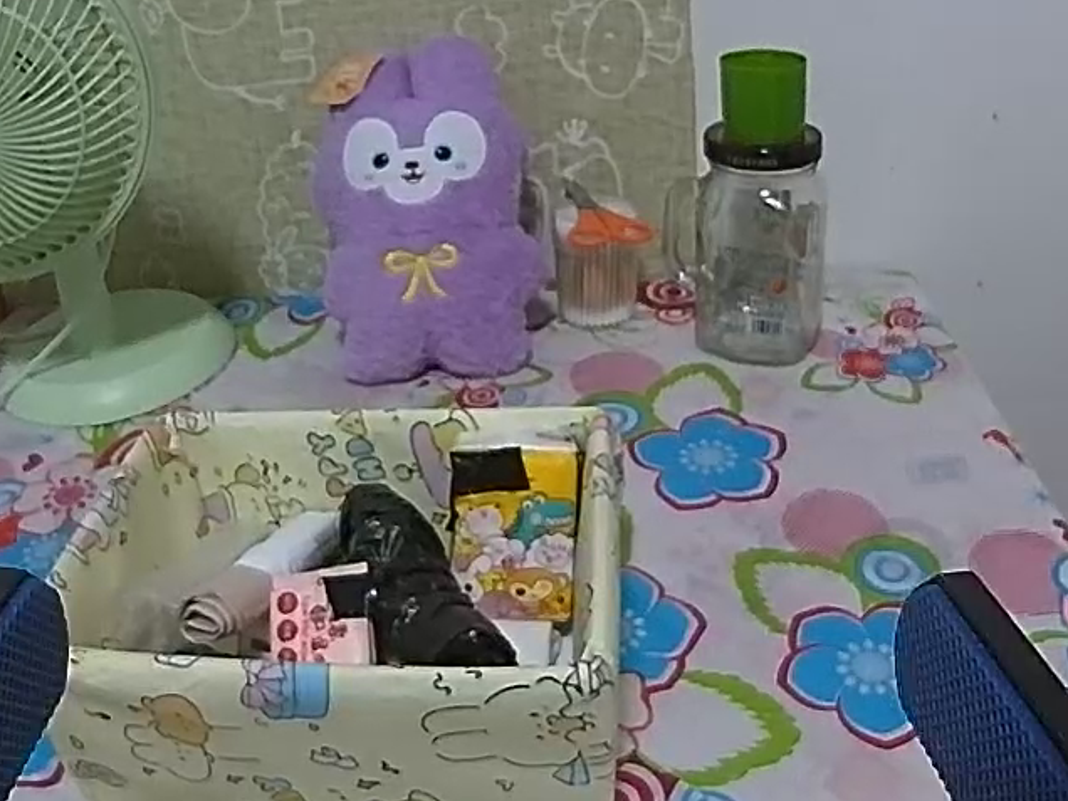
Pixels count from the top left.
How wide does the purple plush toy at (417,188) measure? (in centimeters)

12.2 centimeters

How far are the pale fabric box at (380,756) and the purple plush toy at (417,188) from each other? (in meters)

0.393 meters

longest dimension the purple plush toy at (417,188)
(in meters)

0.214 meters

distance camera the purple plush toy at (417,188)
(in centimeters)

63.2 centimeters

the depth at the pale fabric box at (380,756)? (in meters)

0.298 meters

